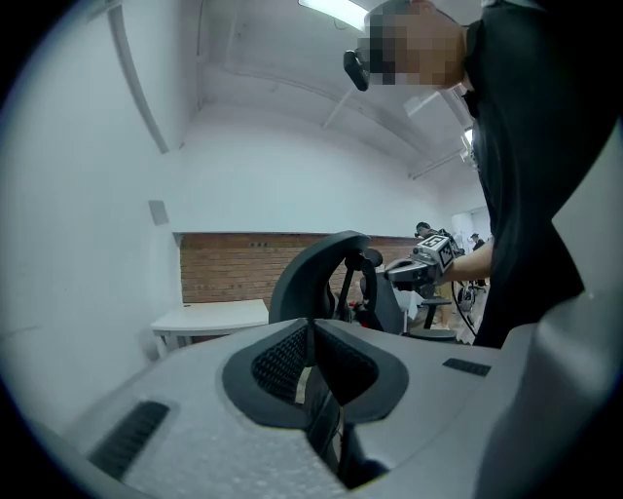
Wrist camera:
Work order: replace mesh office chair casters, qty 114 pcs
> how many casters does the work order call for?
The work order calls for 114 pcs.
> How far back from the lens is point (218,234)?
1.32 m.
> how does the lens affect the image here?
Strong fisheye distortion, dark corners
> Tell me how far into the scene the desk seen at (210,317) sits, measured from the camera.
0.87 m.
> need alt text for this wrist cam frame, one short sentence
A fisheye view from a gripper shows a person in dark clothing leaning over in a white-walled room with a brick section.
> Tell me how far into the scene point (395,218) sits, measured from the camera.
2.29 m.
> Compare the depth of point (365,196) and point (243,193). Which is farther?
Point (365,196).
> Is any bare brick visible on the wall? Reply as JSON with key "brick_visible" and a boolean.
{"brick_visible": true}
